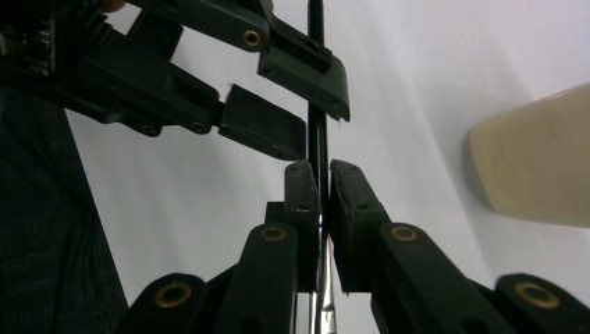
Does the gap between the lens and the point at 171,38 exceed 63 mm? yes
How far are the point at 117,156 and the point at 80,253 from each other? about 200 mm
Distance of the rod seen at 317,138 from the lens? about 95 mm
